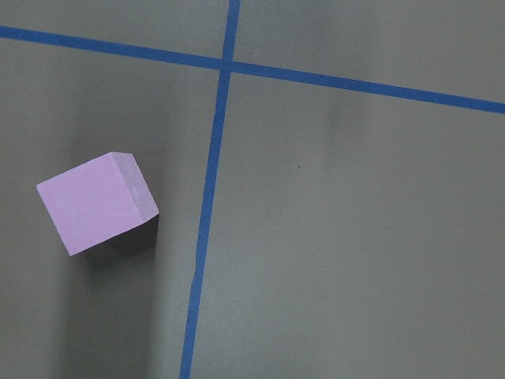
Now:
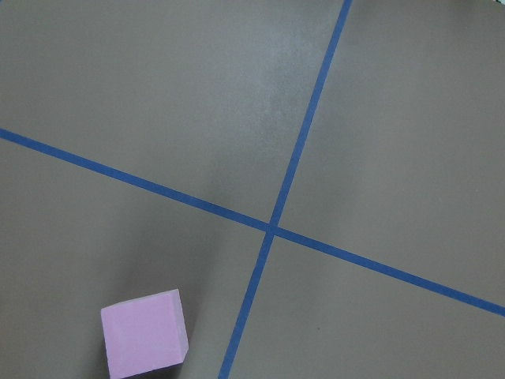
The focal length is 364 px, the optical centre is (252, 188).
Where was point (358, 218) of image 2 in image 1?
[329, 30]
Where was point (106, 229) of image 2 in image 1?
[30, 103]
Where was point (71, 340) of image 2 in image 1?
[32, 229]
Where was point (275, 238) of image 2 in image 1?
[232, 74]
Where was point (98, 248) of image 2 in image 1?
[28, 126]
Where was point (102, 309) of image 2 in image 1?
[39, 185]
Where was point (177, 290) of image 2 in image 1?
[129, 155]
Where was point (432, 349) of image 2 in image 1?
[429, 166]
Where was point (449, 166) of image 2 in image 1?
out of view
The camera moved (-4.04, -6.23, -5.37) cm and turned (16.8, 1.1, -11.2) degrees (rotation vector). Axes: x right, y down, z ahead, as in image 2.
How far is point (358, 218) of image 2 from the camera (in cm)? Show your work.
Same point in image 1: (329, 30)
Lens distortion: small
With the camera's turn undone = (329, 30) rotated by (-16.8, -1.1, 11.2) degrees = (334, 161)
Shift in y = 161 - 218 = -57 px
Pixels from centre = 161 - 188 = -27 px
Depth = (focal length * move down - pixels from centre * move ahead) / shift = (364 * (-6.23) - (-27) * (-5.37)) / (-57) = (-2267.72 - 144.99) / (-57) = -2412.71 / (-57) = 42.3 cm
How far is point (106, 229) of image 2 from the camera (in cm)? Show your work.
Same point in image 1: (30, 103)
Lens distortion: small
With the camera's turn undone = (30, 103) rotated by (-16.8, -1.1, 11.2) degrees = (40, 170)
Shift in x = 40 - 106 = -66 px
Pixels from centre = 40 - 252 = -212 px
Depth = (focal length * move right - pixels from centre * move ahead) / shift = (364 * (-4.04) - (-212) * (-5.37)) / (-66) = (-1470.56 - 1138.44) / (-66) = -2609 / (-66) = 39.5 cm
